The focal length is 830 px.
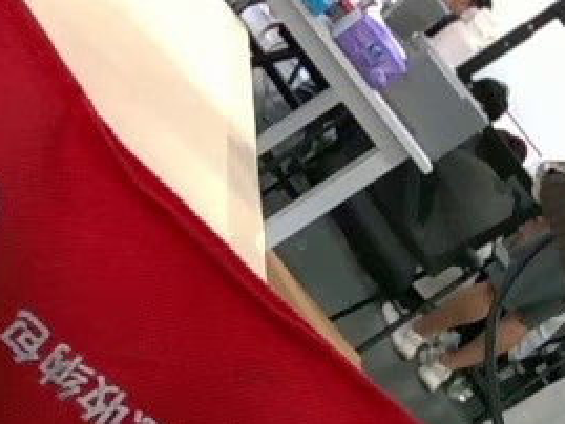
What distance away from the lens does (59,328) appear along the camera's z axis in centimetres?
11.1

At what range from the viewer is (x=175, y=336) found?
0.394 feet

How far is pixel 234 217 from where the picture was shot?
389 millimetres

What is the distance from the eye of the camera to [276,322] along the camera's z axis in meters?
0.127

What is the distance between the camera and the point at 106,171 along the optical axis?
4.83 inches

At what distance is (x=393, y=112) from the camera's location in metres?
1.092

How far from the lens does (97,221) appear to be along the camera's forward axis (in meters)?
0.120

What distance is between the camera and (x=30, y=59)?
123 millimetres
